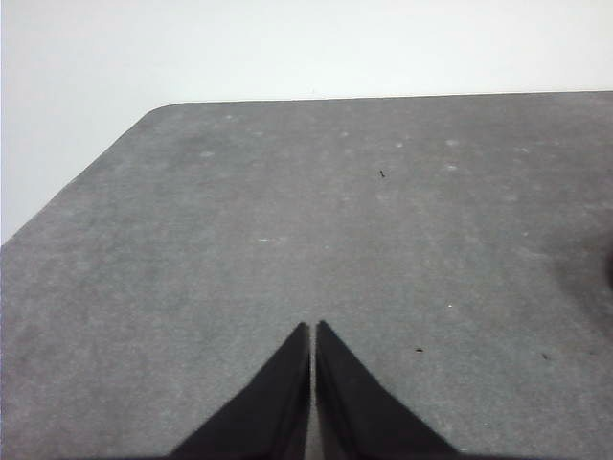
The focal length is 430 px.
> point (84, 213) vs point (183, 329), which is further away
point (84, 213)
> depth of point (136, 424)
approximately 23.3 centimeters
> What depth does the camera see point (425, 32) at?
approximately 64.0 centimeters
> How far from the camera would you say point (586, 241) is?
approximately 35.2 centimeters
